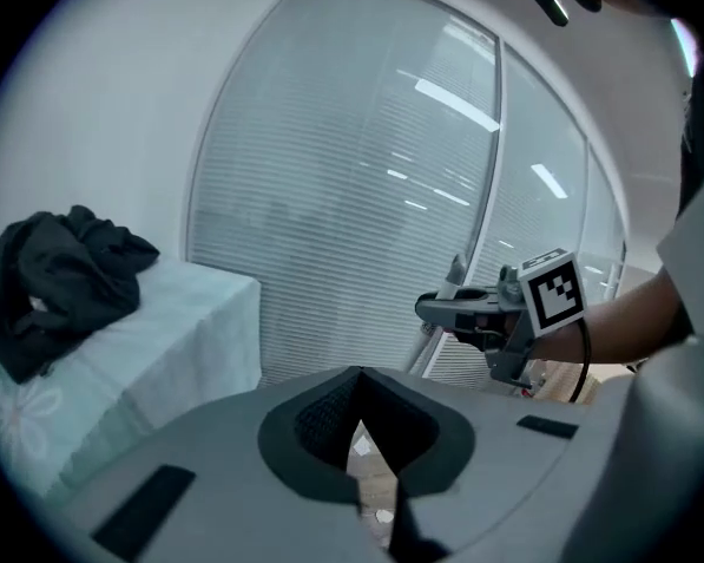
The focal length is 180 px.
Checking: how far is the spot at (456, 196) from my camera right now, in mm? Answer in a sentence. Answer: The spot at (456, 196) sits about 573 millimetres away.
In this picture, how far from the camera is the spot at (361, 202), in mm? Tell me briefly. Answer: Maybe 549 millimetres.
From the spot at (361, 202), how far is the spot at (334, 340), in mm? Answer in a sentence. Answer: They're about 527 millimetres apart.
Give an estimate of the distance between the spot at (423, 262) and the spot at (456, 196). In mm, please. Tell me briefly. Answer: Estimated: 287 millimetres.
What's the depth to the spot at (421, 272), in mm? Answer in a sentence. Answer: The depth is 651 millimetres.
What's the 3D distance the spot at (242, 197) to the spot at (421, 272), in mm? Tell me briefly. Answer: ~680 millimetres
